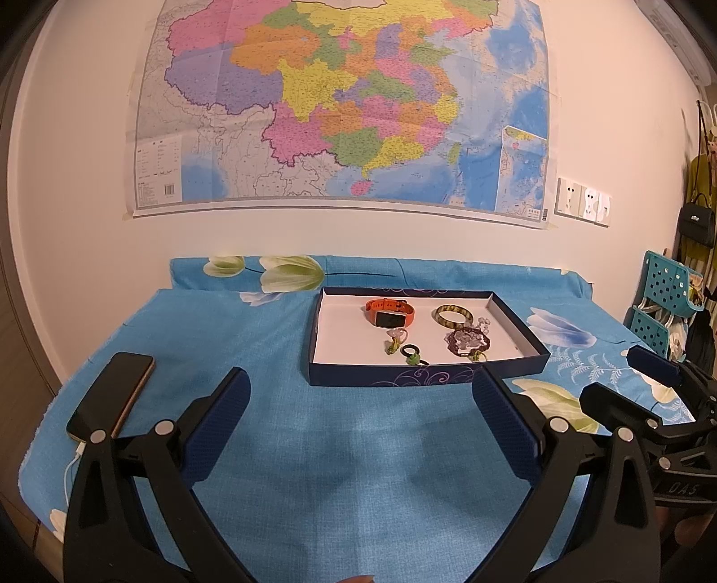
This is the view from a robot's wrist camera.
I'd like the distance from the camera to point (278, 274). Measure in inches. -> Around 19.8 inches.
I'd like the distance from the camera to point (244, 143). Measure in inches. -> Around 16.6 inches.
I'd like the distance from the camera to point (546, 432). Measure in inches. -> Around 2.3 inches.
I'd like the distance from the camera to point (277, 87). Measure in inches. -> Around 15.0 inches.
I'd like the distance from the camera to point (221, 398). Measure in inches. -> Around 3.2 inches.
